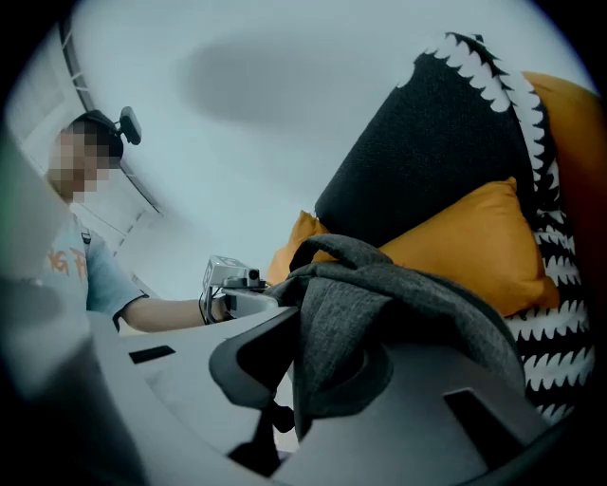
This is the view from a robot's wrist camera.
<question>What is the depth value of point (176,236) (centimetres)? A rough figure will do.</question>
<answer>The camera is 177 cm from point (176,236).</answer>
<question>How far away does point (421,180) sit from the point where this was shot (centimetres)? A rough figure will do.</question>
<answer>Depth: 18 cm.</answer>
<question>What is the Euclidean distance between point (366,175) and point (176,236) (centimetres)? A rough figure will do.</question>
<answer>I'd say 255 cm.</answer>
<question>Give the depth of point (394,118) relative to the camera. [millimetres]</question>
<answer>I'd estimate 157 mm.</answer>
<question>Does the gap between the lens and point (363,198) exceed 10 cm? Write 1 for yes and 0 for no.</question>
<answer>1</answer>
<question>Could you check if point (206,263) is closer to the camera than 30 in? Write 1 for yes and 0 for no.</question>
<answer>0</answer>
